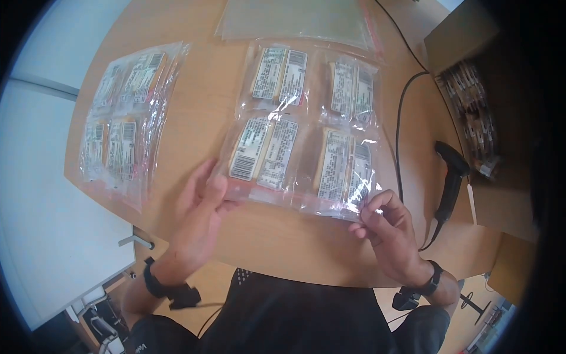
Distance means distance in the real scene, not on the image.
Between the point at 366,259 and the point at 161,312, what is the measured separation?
0.39 metres

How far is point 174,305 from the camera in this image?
205mm

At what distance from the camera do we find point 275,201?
0.24 m

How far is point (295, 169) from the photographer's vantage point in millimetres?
254

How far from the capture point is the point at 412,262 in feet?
0.60

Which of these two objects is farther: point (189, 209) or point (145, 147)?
point (145, 147)

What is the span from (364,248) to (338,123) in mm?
226

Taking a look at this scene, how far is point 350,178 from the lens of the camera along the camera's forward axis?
24.4 centimetres

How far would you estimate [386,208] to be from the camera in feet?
0.78

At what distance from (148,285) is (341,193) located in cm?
32.5

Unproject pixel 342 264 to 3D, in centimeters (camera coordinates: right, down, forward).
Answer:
(11.1, 15.6, 29.1)

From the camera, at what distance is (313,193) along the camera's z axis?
242 millimetres

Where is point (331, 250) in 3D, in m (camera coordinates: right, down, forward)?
(0.087, 0.126, 0.291)

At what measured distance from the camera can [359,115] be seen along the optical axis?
27.0cm

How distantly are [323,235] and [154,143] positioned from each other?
1.110 feet

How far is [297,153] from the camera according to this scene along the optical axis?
26.2 centimetres

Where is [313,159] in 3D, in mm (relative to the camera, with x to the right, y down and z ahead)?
(44, -25, 258)

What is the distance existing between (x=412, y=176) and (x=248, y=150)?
0.966 ft

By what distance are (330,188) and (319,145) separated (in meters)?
0.07
